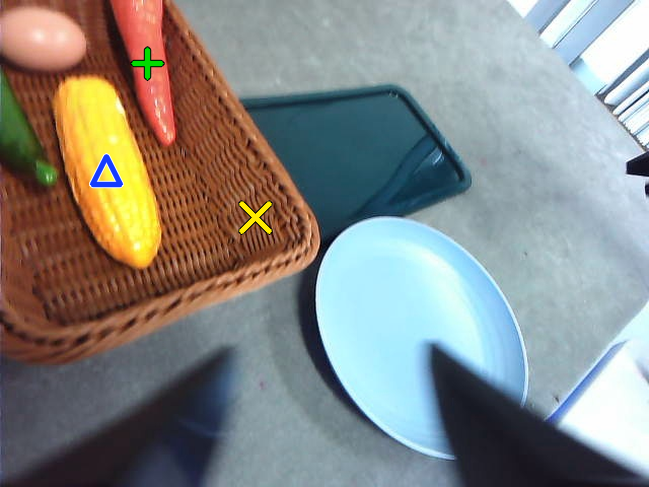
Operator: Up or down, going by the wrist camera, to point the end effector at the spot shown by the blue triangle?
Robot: Up
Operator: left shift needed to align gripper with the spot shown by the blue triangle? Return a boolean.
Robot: True
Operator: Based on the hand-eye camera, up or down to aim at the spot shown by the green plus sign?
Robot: Up
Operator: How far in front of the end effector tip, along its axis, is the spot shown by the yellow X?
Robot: 220 mm
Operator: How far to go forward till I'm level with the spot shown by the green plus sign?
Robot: 272 mm
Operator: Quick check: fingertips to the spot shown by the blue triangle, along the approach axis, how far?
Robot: 172 mm
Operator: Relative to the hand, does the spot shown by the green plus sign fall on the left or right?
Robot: Left
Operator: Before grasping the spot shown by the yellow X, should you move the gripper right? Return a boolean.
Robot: False
